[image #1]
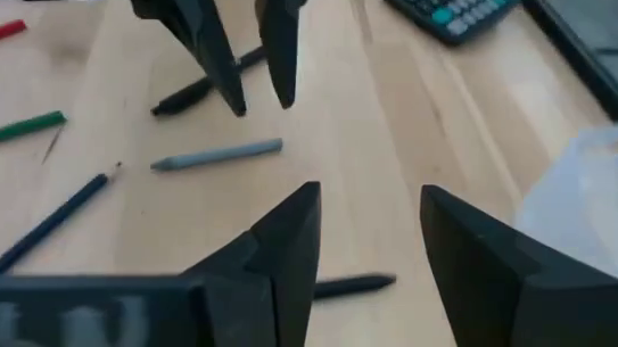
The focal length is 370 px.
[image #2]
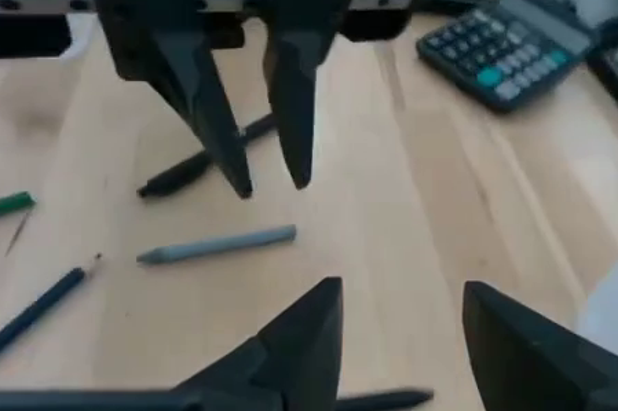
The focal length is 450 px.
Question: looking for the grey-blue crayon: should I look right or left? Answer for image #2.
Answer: left

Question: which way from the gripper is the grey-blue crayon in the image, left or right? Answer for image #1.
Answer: left

